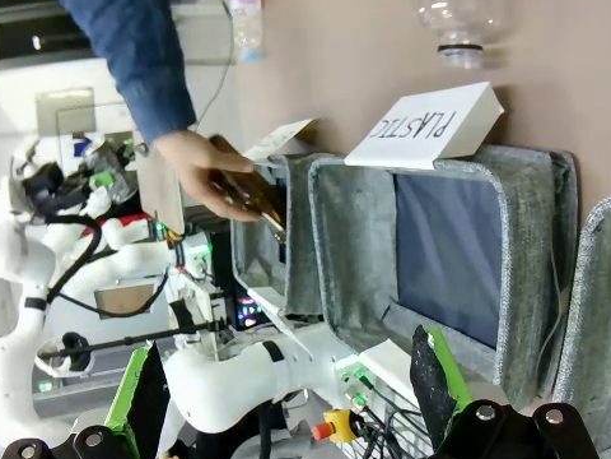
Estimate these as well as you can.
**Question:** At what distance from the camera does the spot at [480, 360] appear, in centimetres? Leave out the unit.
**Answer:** 43.6

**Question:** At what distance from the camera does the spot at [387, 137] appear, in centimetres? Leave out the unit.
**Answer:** 41.9

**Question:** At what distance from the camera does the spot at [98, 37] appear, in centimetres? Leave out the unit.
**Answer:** 45.8

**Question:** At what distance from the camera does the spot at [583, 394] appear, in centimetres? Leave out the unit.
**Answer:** 27.7

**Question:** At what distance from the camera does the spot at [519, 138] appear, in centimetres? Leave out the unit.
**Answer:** 37.4

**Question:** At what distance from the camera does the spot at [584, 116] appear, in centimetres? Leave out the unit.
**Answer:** 30.9

